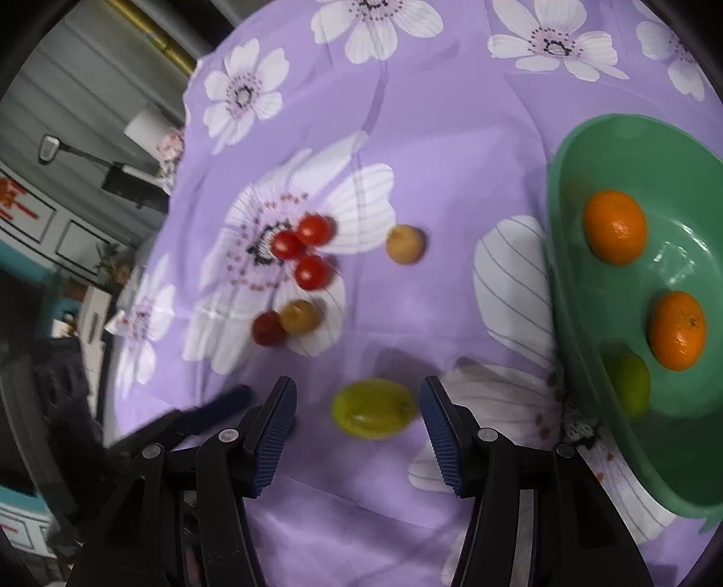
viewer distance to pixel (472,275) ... 15 centimetres
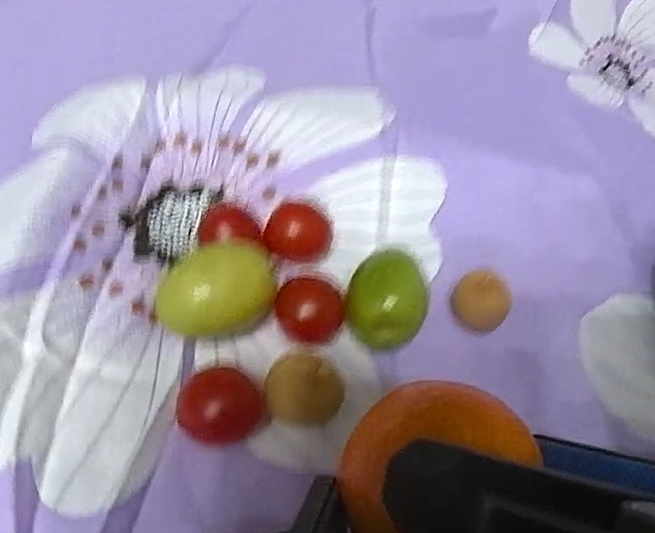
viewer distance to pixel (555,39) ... 49 centimetres
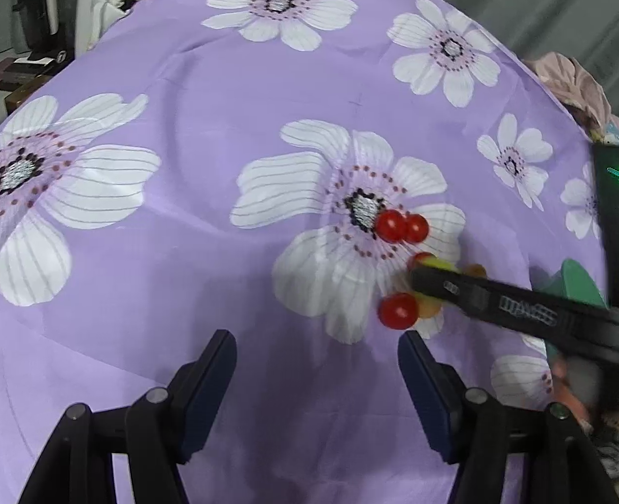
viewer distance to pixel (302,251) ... 19 centimetres
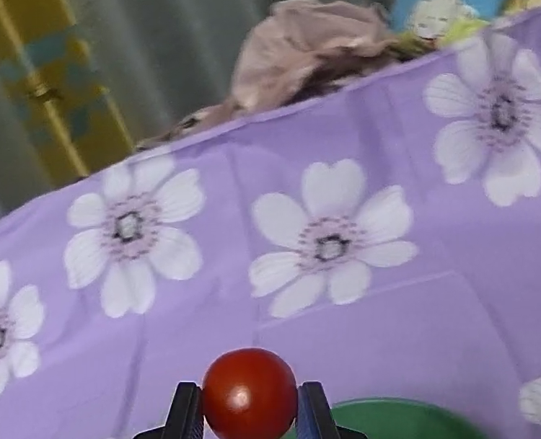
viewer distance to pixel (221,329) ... 54 centimetres
